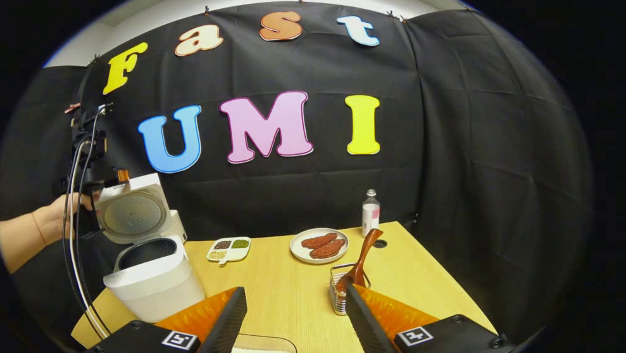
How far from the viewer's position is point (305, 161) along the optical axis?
2.737 feet

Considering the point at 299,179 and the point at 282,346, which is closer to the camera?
the point at 282,346

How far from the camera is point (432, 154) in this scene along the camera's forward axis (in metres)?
0.88

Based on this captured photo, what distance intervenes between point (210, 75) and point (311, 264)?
3.009 ft

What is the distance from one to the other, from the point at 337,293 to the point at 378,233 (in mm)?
170

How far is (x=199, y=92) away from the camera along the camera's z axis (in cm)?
68.9

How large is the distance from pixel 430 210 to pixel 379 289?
2.144 ft

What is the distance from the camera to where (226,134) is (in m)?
0.76

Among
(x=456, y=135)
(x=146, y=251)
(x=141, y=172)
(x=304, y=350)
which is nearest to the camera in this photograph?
(x=304, y=350)

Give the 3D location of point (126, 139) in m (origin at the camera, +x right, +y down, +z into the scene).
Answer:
(-0.806, -0.226, 0.592)

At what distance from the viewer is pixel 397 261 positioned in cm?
51.8

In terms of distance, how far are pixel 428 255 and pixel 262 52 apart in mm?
1076

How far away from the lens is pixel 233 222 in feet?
2.73

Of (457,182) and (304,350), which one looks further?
(457,182)

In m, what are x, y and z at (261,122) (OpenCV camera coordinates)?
(-0.202, -0.250, 0.772)

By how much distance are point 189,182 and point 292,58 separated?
0.76 m

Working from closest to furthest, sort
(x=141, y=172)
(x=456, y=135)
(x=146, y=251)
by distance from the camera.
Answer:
(x=146, y=251) < (x=141, y=172) < (x=456, y=135)

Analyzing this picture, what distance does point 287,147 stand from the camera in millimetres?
811

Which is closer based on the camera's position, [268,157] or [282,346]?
[282,346]

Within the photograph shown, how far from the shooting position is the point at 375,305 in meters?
0.10

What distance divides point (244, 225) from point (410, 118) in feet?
3.22

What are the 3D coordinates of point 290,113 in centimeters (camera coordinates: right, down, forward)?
(-8.6, -29.3, 78.5)

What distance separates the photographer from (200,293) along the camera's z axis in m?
0.35
